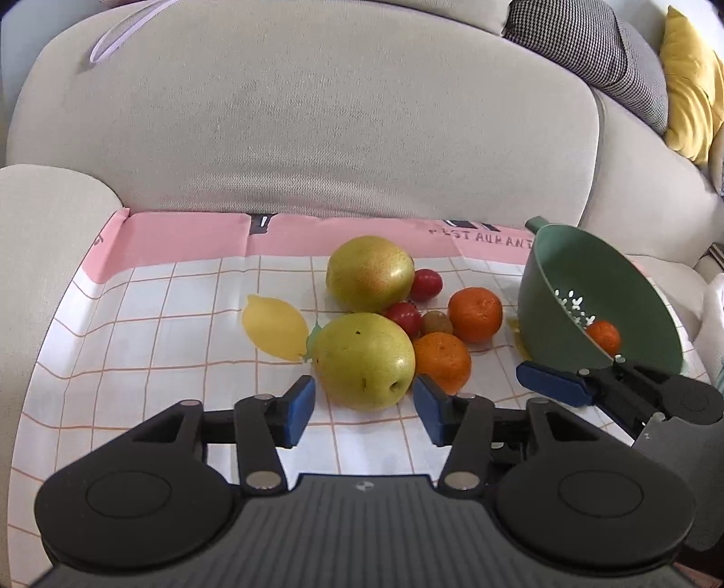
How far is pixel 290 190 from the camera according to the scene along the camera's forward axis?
0.386m

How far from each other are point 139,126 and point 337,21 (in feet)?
0.883

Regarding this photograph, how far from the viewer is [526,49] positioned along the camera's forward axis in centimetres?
39.7

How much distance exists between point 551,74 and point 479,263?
363 millimetres

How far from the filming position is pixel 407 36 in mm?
322

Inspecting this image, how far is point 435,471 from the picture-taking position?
0.651 feet

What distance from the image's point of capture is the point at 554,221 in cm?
49.5

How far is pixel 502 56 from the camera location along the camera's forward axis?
35.6cm

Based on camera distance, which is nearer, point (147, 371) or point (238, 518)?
point (238, 518)

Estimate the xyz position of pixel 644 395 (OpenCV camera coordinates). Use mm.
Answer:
(150, 50, 129)

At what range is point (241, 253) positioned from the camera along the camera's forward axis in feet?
1.003

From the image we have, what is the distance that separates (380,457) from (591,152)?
57.9cm

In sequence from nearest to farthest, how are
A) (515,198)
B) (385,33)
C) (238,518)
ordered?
(238,518), (385,33), (515,198)

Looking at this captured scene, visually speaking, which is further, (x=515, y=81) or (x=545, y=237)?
(x=515, y=81)

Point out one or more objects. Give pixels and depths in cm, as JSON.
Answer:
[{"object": "beige sofa seat", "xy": [316, 136], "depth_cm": 35.7}, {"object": "pink-and-white checked cloth", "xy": [135, 325], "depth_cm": 23.4}, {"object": "pale yellow lemon", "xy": [273, 326], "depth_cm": 25.0}]

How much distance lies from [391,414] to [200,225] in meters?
0.287

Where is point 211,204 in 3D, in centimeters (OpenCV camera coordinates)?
(-18.8, -12.0, 37.5)

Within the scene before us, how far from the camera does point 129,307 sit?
246 millimetres
